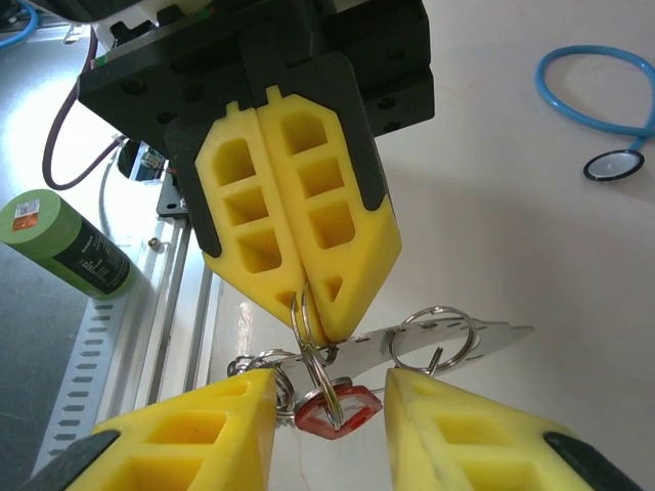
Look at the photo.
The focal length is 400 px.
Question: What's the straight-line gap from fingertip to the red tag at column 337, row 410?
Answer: 8 millimeters

